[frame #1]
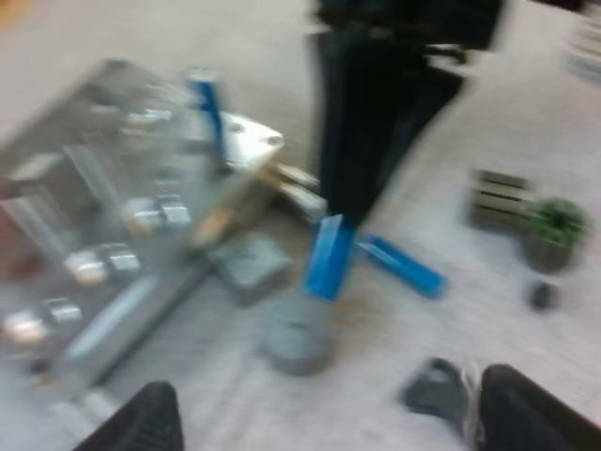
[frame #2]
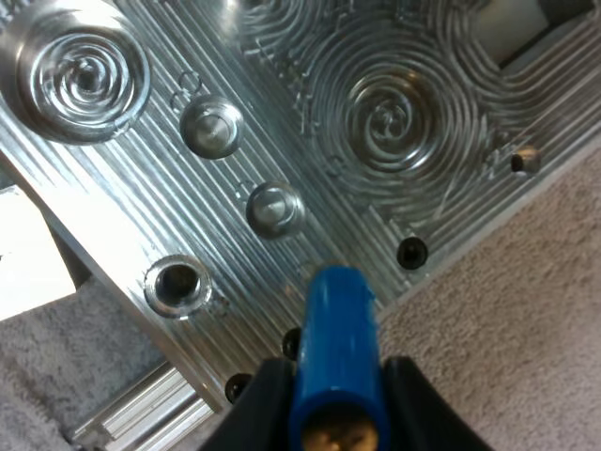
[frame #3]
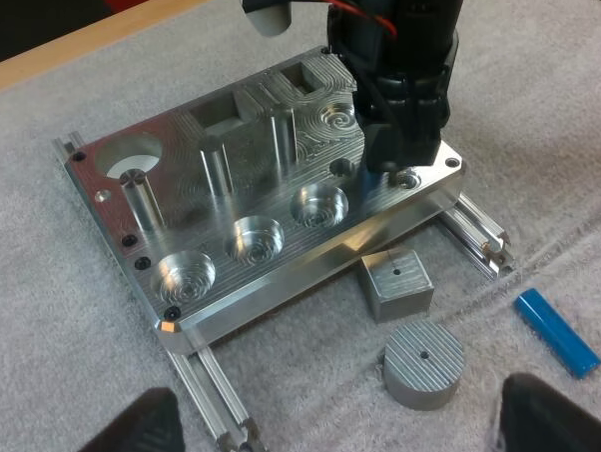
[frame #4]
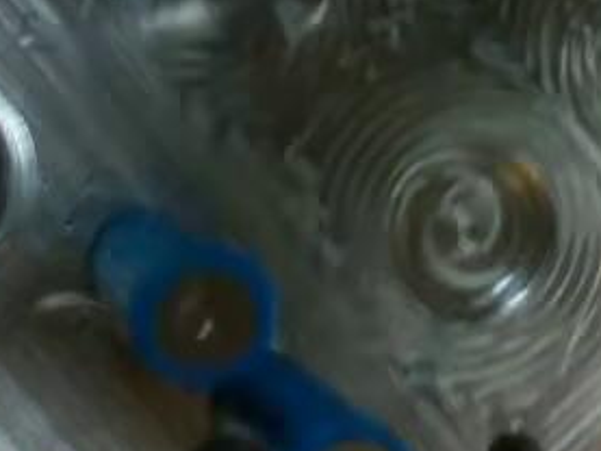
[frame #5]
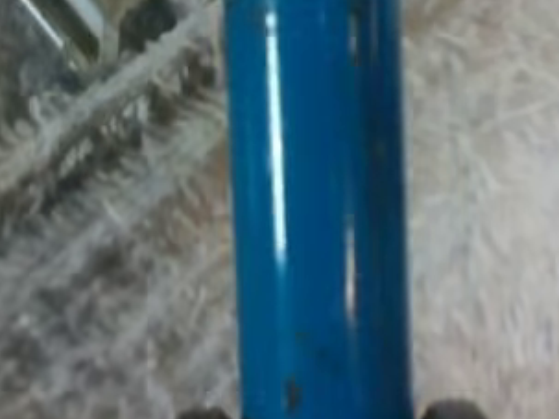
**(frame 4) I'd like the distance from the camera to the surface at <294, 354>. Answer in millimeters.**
218mm.

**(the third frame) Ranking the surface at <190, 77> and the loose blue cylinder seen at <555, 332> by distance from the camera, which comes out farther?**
The surface at <190, 77>.

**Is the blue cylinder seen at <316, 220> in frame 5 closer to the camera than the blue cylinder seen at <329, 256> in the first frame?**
Yes.

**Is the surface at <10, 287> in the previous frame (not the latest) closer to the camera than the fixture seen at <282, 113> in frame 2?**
No.

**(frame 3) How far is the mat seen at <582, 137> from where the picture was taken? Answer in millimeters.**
528mm.

